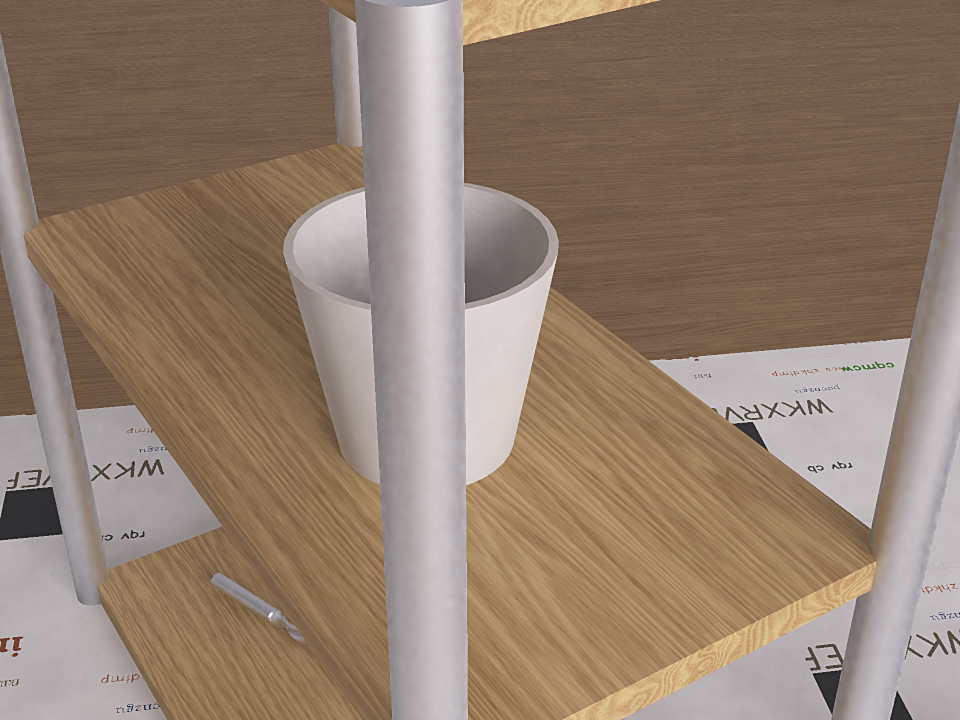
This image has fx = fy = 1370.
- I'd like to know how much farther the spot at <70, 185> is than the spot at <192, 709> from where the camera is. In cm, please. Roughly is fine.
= 219
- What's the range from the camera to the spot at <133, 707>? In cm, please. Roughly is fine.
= 66
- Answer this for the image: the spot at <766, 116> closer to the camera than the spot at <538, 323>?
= nope
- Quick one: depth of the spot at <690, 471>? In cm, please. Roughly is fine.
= 46
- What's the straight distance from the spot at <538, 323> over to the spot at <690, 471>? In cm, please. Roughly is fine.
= 8
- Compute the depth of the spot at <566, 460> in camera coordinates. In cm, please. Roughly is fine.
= 46
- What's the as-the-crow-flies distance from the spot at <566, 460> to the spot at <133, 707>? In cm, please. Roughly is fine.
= 31
